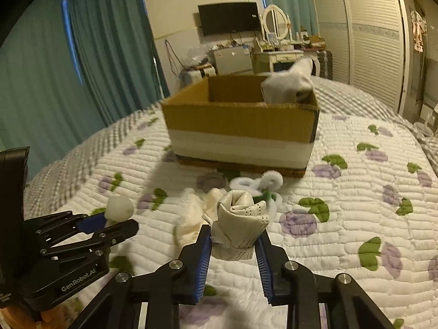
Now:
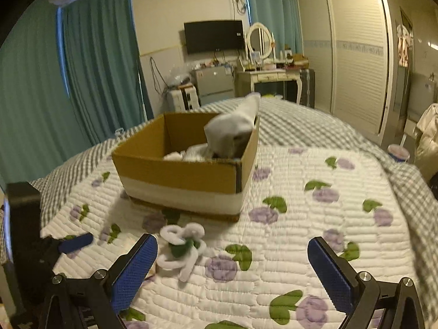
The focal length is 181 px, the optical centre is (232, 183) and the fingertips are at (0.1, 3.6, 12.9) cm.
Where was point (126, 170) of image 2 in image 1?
[182, 121]
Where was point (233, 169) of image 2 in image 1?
[312, 115]
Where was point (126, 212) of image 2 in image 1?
[172, 174]
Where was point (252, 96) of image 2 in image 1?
[304, 59]
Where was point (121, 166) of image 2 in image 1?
[175, 118]
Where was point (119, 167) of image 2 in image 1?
[172, 120]
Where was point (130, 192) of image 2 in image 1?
[180, 150]
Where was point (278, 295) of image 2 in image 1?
[363, 242]
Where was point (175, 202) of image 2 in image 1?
[237, 156]
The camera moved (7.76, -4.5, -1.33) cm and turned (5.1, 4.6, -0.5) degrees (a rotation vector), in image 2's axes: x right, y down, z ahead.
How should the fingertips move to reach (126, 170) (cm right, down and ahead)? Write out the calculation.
Same point in image 1: (182, 121)
Lens distortion: too large to triangulate
Depth ≈ 25.0 cm
Right of the camera ≈ -16.8 cm
Down from the camera ≈ -2.1 cm
From the fingertips = (right, down, depth) - fingertips = (-16.8, -2.1, 25.0) - (0.1, 3.6, 12.9) = (-16.9, -5.7, 12.1) cm
Between the fingers? no
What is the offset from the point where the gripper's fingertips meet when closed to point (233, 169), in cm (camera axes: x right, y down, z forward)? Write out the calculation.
Same point in image 1: (312, 115)
Lens distortion: too large to triangulate
Depth ≈ 21.3 cm
Right of the camera = (x - centre x) · depth / focal length = (233 - 232) · 21.3 / 181 = 0.1 cm
Down from the camera = (y - centre y) · depth / focal length = (169 - 183) · 21.3 / 181 = -1.6 cm
From the fingertips = (right, down, depth) - fingertips = (0.1, -1.6, 21.3) - (0.1, 3.6, 12.9) = (0.0, -5.2, 8.4) cm
Between the fingers? no
